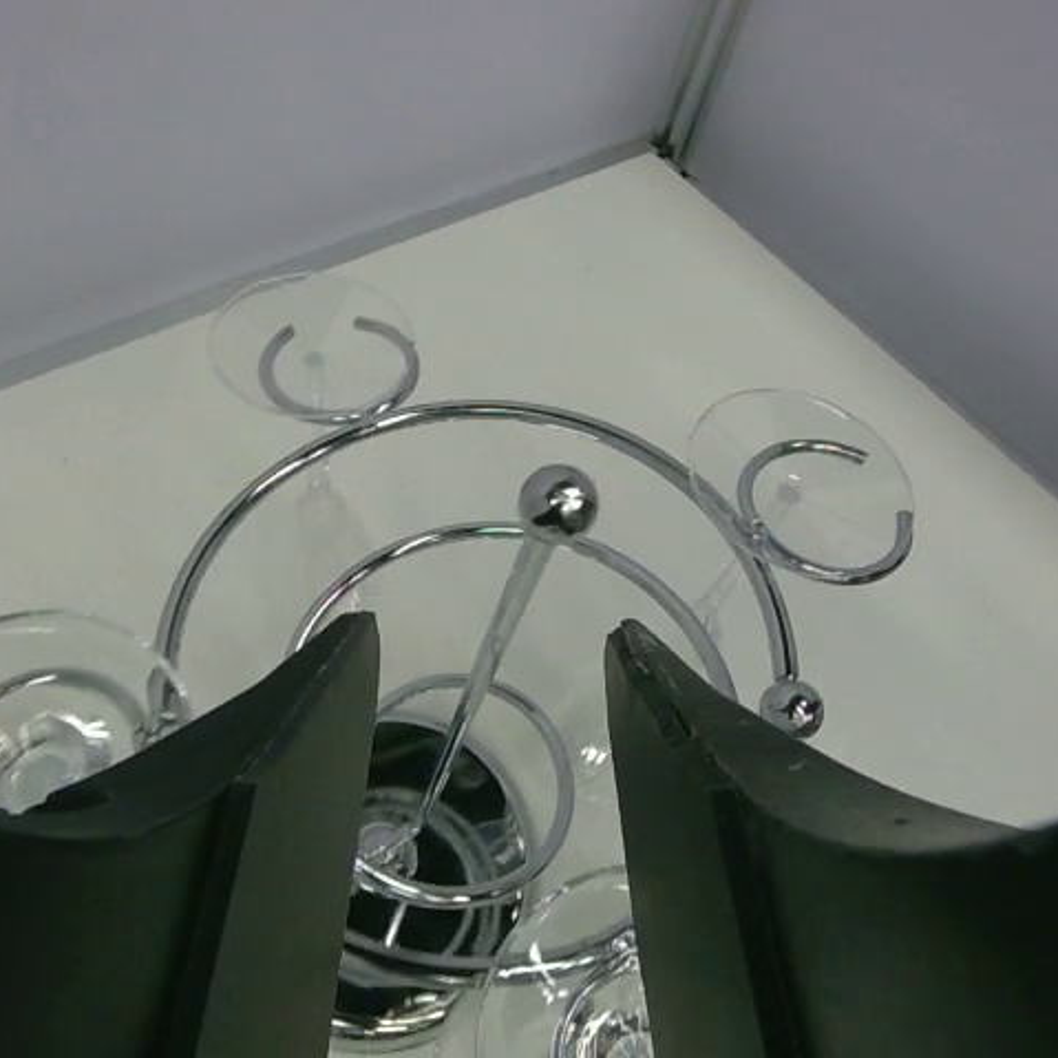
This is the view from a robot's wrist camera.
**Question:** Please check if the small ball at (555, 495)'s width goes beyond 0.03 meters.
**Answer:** Nope

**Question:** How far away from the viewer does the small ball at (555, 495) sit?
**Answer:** It's 143 millimeters away.

